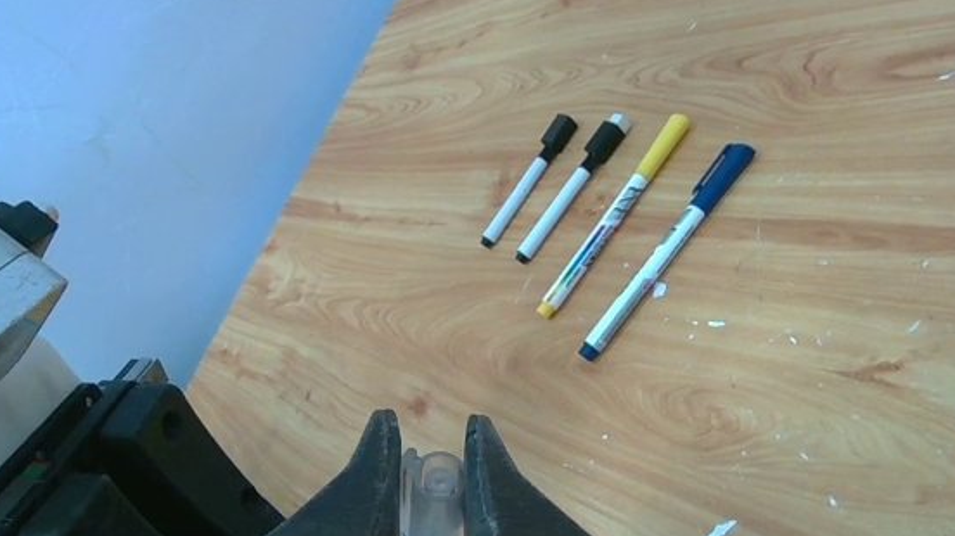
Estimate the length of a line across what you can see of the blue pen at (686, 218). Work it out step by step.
Actual size ~ 13.8 cm
Edge pixels: (581, 353), (744, 146)
Size in pixels = sqrt((744 - 581)**2 + (353 - 146)**2) = 263 px
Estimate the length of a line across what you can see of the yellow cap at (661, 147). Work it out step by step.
Actual size ~ 4.1 cm
Edge pixels: (644, 175), (683, 116)
Size in pixels = sqrt((683 - 644)**2 + (175 - 116)**2) = 71 px
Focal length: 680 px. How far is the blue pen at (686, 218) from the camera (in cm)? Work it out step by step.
Distance = focal length * actual size / size in pixels = 680 * 13.8 / 263 = 35.7 cm
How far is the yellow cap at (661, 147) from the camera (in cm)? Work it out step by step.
Distance = focal length * actual size / size in pixels = 680 * 4.1 / 71 = 39.3 cm
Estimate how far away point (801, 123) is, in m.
0.35
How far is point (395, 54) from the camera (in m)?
0.70
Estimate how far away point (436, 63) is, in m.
0.64
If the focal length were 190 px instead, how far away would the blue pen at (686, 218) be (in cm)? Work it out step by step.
Distance = focal length * actual size / size in pixels = 190 * 13.8 / 263 = 10.0 cm
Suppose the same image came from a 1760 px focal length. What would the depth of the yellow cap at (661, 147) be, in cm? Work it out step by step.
Distance = focal length * actual size / size in pixels = 1760 * 4.1 / 71 = 101.6 cm
